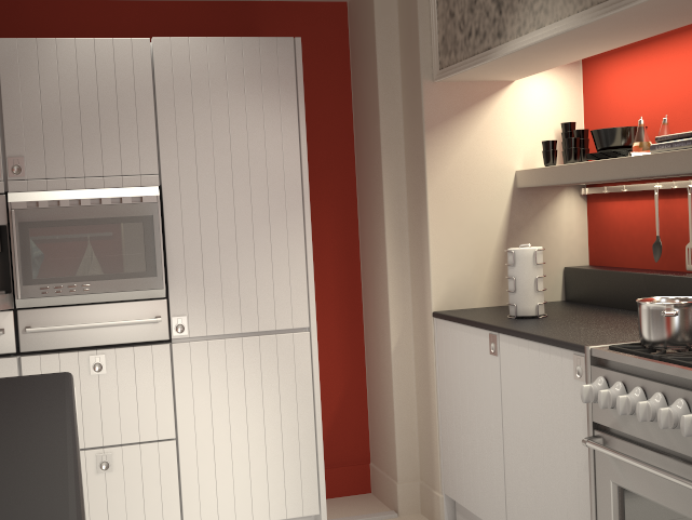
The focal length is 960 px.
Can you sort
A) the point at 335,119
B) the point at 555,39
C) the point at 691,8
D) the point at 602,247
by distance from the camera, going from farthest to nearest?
the point at 335,119
the point at 602,247
the point at 555,39
the point at 691,8

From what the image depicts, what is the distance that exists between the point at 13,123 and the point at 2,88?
0.15 metres

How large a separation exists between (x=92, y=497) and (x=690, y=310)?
2530 millimetres

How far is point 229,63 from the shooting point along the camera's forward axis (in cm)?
413

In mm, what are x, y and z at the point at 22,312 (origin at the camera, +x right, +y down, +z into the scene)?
(-1337, 218, 3917)

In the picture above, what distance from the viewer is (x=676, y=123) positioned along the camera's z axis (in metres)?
3.98

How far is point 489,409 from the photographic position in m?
3.94

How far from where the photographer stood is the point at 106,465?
4040mm

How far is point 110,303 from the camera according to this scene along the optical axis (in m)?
4.02

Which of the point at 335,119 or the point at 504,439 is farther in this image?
the point at 335,119

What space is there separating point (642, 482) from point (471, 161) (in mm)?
1987

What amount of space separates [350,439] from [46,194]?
213cm

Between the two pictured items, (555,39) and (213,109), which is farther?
(213,109)

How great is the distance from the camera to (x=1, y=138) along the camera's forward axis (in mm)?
3910

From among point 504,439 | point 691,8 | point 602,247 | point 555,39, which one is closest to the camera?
point 691,8

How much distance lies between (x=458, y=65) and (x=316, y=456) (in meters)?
1.85

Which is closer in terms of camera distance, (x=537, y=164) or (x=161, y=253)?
(x=161, y=253)

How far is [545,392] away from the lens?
11.4 ft

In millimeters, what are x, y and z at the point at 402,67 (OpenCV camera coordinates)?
(270, -927, 4647)

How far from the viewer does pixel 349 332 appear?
5090 mm

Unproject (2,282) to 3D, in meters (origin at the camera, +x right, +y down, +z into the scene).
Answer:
(-1.47, 0.10, 4.07)

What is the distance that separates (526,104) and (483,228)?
2.06ft

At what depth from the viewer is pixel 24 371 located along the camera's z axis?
3923 mm
